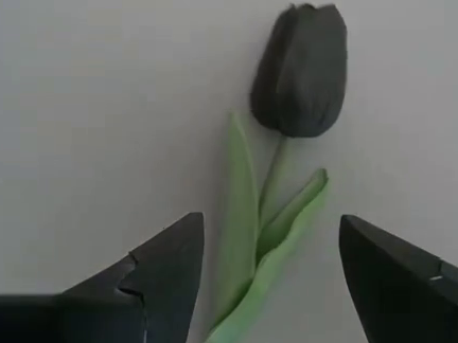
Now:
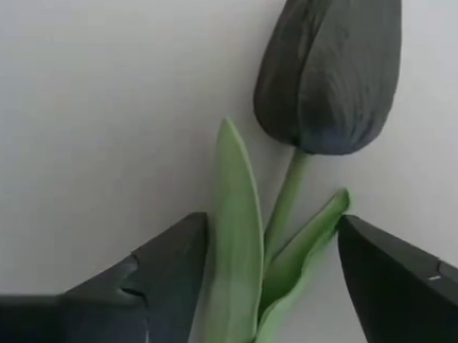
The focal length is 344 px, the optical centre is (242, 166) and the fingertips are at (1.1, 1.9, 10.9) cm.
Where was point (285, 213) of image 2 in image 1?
[272, 180]
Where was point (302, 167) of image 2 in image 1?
[285, 148]
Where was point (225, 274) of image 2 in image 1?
[228, 234]
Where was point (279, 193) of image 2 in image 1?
[269, 169]
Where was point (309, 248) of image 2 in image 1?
[297, 213]
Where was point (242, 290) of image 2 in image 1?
[241, 239]
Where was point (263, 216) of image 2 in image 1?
[258, 190]
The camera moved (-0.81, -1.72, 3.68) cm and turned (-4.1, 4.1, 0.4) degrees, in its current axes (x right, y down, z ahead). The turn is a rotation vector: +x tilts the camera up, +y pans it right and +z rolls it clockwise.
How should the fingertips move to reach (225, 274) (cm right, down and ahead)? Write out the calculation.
Same point in image 1: (228, 234)
Lens distortion: small
With the camera's turn undone = (228, 234) rotated by (4.1, -4.1, -0.4) degrees = (204, 209)
Disparity in y = 209 - 274 = -65 px
Pixels from centre = 209 - 166 = 43 px
Depth = (focal length · move down - pixels from centre · move ahead) / disparity = (344 · (-1.72) - 43 · 3.68) / (-65) = (-591.68 - 158.24) / (-65) = -749.92 / (-65) = 11.5 cm
Right of the camera = (x - centre x) · depth / focal length = (225 - 242) · 11.5 / 344 = -0.6 cm
Down from the camera = (y - centre y) · depth / focal length = (274 - 166) · 11.5 / 344 = 3.6 cm
Offset = (right, down, depth) - fingertips = (-0.6, 3.6, 11.5) - (1.1, 1.9, 10.9) = (-1.7, 1.7, 0.6) cm
If I closed now, would that point be between the fingertips? no
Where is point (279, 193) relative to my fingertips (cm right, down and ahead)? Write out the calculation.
Same point in image 1: (269, 169)
Lens distortion: small
With the camera's turn undone = (269, 169) rotated by (4.1, -4.1, -0.4) degrees = (244, 144)
Disparity in y = 144 - 193 = -49 px
Pixels from centre = 144 - 166 = -22 px
Depth = (focal length · move down - pixels from centre · move ahead) / disparity = (344 · (-1.72) - (-22) · 3.68) / (-49) = (-591.68 - (-80.96)) / (-49) = -510.72 / (-49) = 10.4 cm
Right of the camera = (x - centre x) · depth / focal length = (279 - 242) · 10.4 / 344 = 1.1 cm
Down from the camera = (y - centre y) · depth / focal length = (193 - 166) · 10.4 / 344 = 0.8 cm
Offset = (right, down, depth) - fingertips = (1.1, 0.8, 10.4) - (1.1, 1.9, 10.9) = (0.0, -1.1, -0.5) cm
If I closed now, would that point be between the fingertips? maybe
